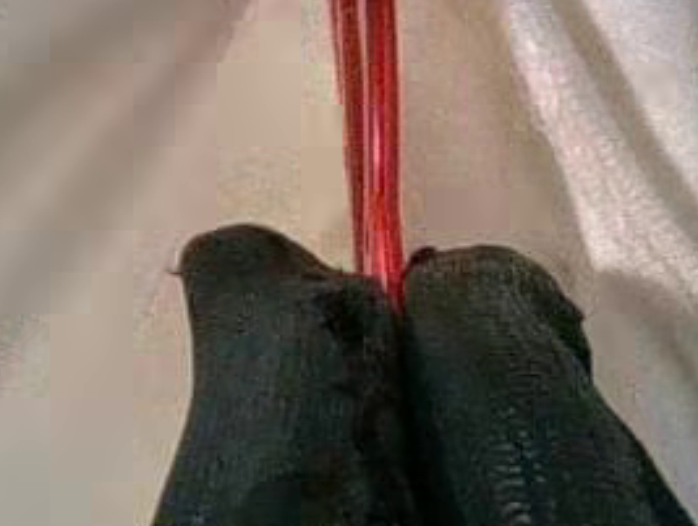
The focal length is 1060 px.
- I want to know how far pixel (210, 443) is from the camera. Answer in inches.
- Roughly 2.7 inches
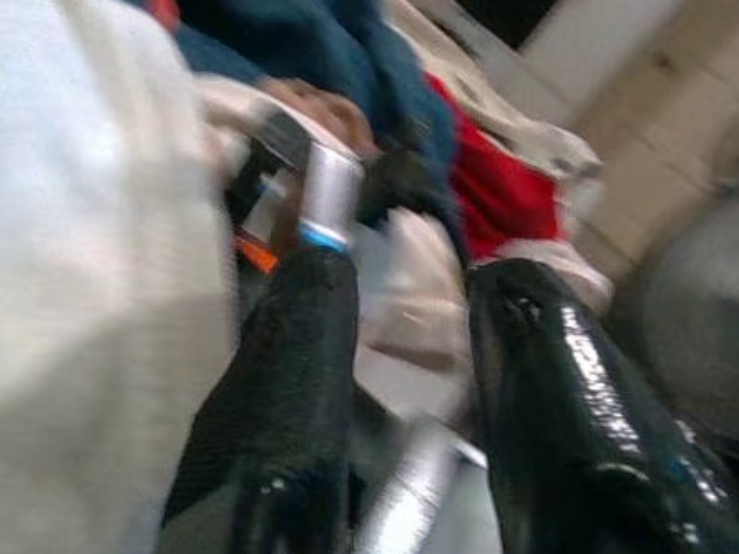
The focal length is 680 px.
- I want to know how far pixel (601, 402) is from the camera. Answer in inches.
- Roughly 2.6 inches
